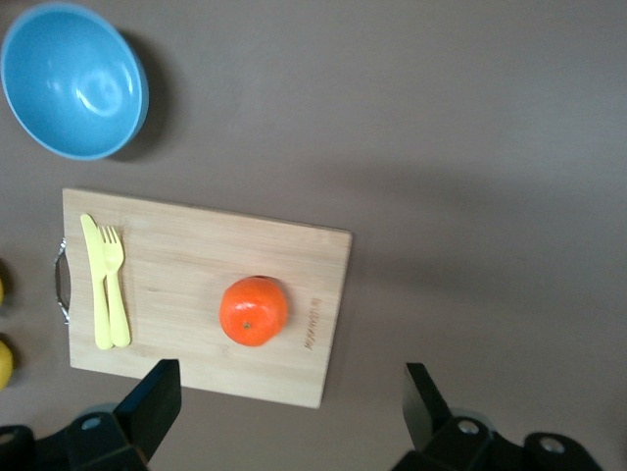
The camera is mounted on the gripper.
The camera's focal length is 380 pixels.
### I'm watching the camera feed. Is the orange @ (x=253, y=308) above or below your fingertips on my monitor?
The orange @ (x=253, y=308) appears above the fingertips in the picture.

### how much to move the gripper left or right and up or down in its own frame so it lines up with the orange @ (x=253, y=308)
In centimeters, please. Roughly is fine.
Move 6 cm left and 3 cm down.

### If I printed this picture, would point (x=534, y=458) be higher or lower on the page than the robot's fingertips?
In the picture, point (x=534, y=458) appears lower than the robot's fingertips.

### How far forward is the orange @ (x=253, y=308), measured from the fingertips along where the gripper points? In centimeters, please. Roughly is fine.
About 23 cm.

